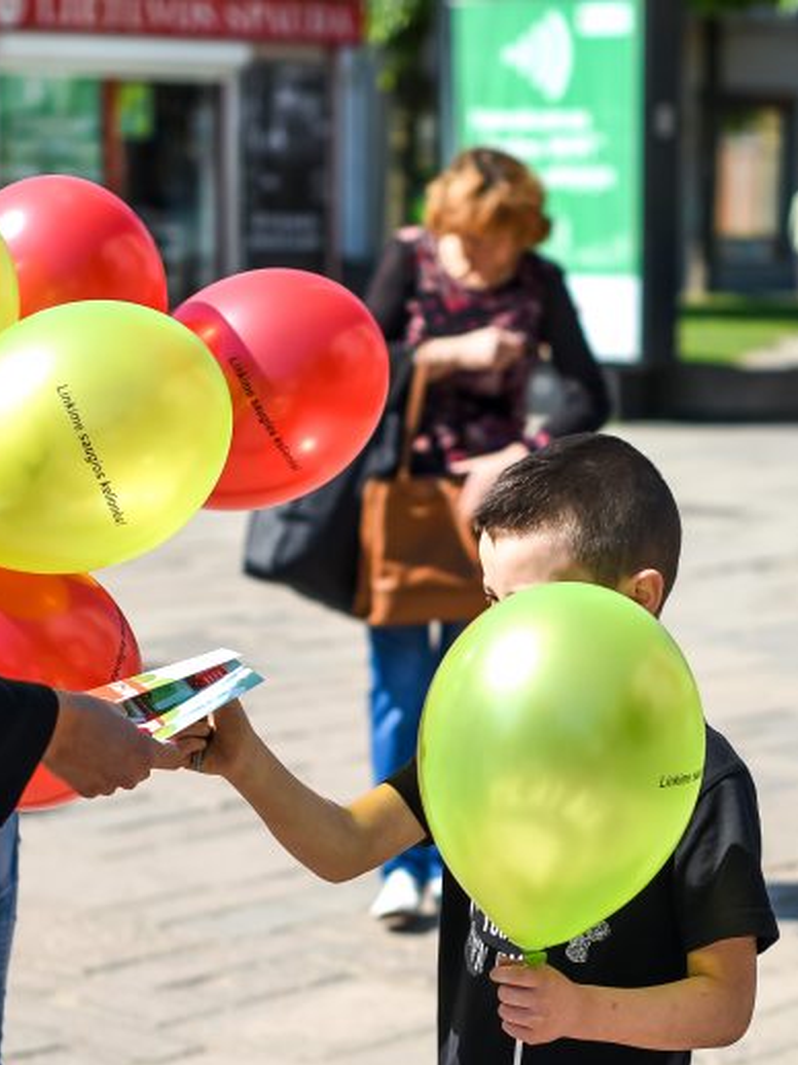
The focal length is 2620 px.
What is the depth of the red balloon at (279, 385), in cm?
304.7
